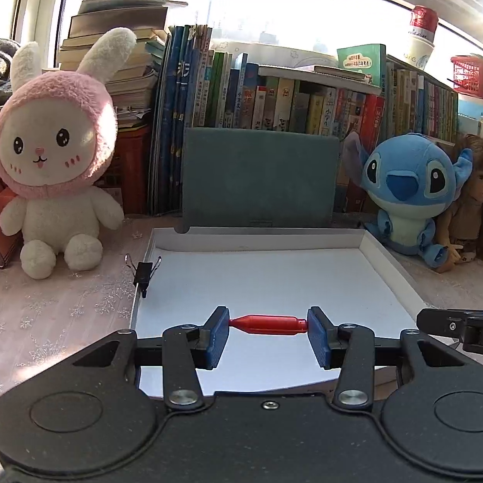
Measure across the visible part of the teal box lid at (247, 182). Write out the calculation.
Real span ≈ 21.7 cm
Endpoints: (182, 179), (335, 187)
Apparent span = √((335 - 182)² + (187 - 179)²) = 153 px
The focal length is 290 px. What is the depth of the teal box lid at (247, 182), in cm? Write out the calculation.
Distance = focal length × real span / apparent span = 290 × 21.7 / 153 = 41.1 cm
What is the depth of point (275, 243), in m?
0.39
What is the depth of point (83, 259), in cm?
28.4
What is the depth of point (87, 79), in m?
0.23
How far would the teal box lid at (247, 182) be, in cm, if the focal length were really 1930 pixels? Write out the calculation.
Distance = focal length × real span / apparent span = 1930 × 21.7 / 153 = 273.7 cm
